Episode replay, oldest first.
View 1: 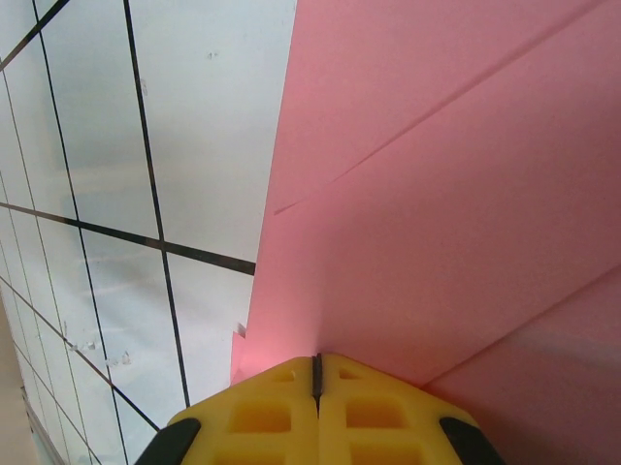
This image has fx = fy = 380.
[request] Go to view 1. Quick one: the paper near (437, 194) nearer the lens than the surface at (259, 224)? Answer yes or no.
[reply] yes
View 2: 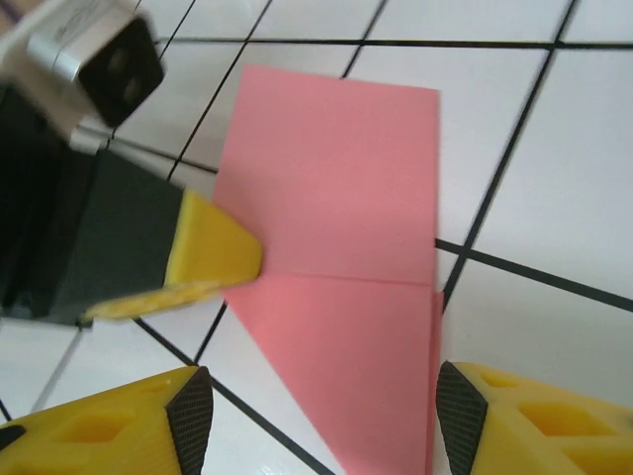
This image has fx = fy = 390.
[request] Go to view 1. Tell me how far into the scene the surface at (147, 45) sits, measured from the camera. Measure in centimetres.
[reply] Roughly 12.1 centimeters from the viewpoint.
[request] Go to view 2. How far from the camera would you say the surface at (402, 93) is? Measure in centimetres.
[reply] It's 19.6 centimeters away.
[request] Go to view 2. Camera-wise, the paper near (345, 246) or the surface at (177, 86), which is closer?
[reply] That's the paper near (345, 246).
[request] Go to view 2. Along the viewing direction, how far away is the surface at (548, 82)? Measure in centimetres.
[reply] Roughly 16.3 centimeters from the viewpoint.
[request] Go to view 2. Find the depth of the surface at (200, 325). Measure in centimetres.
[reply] I'd say 20.5 centimeters.
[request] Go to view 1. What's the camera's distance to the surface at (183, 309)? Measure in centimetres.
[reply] Looks like 14.2 centimeters.
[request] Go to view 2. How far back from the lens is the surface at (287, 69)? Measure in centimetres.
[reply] Looks like 24.8 centimeters.
